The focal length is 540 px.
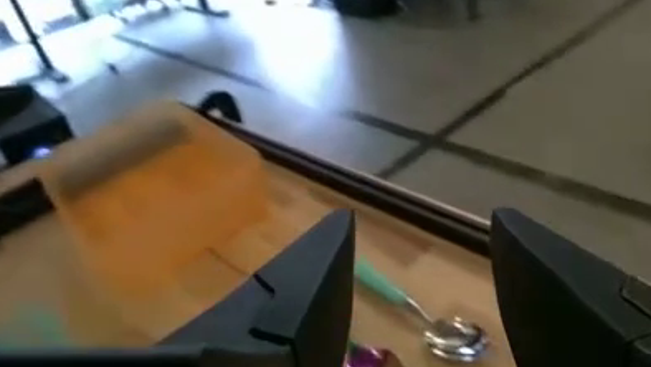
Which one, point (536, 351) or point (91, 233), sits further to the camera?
point (91, 233)

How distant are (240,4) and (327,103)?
165.1 cm

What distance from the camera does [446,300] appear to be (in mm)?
394

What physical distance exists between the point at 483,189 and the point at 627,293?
1.709 metres

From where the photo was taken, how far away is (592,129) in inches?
72.49

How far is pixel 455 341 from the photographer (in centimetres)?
36.3

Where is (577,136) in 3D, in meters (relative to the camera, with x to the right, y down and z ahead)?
(0.895, -0.166, 1.824)

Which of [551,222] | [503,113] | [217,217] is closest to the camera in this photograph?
[217,217]

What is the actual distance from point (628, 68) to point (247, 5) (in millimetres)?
2395

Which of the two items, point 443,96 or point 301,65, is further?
point 301,65

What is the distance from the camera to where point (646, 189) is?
1.560 metres

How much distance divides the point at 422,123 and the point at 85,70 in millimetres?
2002

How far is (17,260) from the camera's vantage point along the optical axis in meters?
0.554

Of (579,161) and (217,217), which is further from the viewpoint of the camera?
(579,161)

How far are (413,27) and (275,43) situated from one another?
76.2 centimetres

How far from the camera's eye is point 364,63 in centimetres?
257.1

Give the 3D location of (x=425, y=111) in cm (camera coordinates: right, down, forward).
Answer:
(40.1, -28.9, 211.8)

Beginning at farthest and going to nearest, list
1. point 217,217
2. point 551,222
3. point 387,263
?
point 551,222, point 217,217, point 387,263

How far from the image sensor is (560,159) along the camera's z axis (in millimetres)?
1745

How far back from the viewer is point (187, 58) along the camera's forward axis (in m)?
2.965

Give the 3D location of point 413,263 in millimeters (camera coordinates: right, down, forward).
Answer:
(71, 63, 429)

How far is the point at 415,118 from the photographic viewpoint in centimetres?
209.4

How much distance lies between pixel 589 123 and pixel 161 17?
114.18 inches
